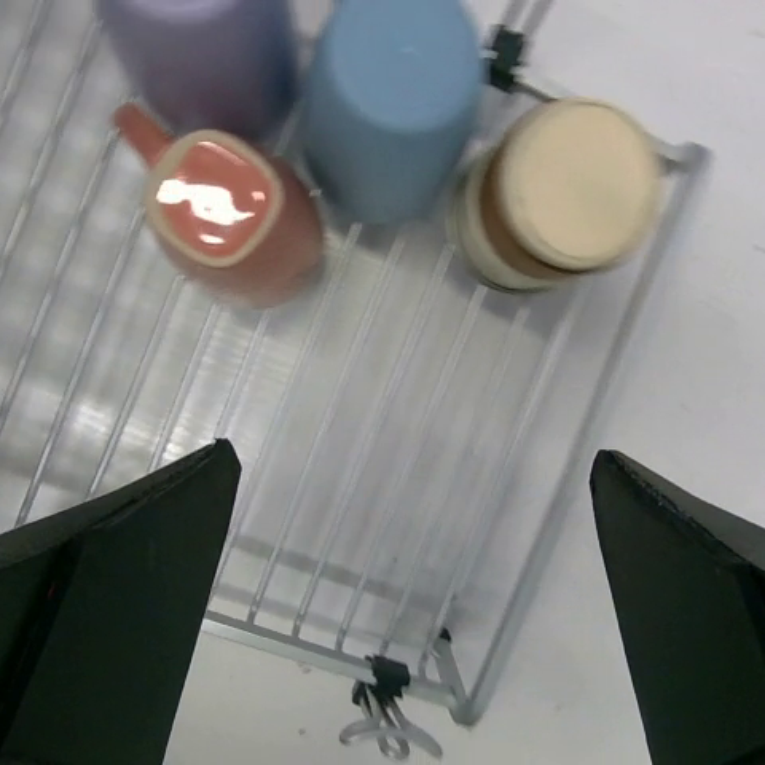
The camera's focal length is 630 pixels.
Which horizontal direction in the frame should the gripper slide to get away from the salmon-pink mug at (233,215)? right
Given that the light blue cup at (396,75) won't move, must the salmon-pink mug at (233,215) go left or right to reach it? right
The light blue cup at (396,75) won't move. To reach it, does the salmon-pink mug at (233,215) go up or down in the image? up
